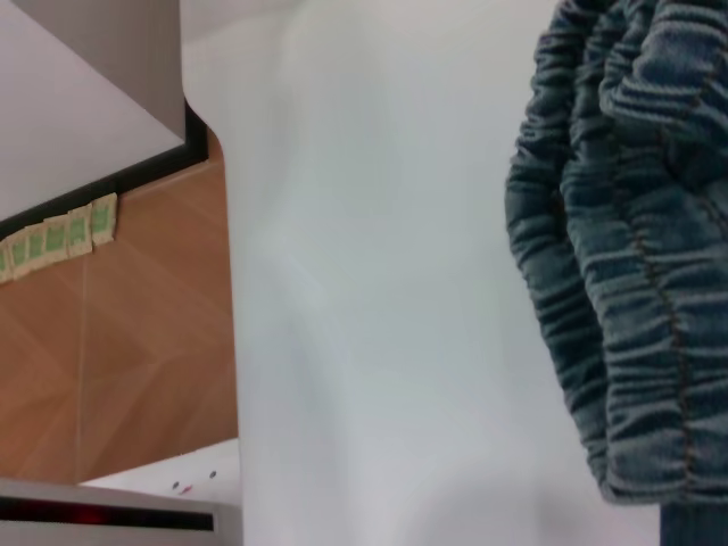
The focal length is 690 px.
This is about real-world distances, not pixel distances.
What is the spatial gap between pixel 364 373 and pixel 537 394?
7.2cm

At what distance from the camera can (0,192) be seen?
148.4 cm

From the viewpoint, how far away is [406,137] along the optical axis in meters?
0.323

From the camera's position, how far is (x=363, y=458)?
27.8 centimetres

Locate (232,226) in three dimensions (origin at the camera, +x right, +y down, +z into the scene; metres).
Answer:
(-0.070, -0.024, 0.348)

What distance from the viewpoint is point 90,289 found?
145.4 centimetres

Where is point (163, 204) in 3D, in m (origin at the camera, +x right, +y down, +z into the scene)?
(-0.437, -0.148, 1.452)

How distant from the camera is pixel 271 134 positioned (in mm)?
358

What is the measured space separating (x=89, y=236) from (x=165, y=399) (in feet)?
1.492

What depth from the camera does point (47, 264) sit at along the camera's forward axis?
1.536 m

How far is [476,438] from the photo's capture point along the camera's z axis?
0.858 ft

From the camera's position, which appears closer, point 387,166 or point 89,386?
point 387,166

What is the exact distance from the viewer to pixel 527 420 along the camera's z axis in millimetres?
257

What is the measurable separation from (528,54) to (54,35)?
0.990 metres

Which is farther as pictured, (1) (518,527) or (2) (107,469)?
(2) (107,469)

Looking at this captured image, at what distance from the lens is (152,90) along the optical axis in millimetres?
1312

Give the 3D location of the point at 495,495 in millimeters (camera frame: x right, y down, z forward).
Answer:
(45, 80, 252)

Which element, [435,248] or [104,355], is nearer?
[435,248]

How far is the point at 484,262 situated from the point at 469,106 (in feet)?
0.254

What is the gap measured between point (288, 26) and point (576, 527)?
288 millimetres

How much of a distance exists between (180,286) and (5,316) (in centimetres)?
47.5
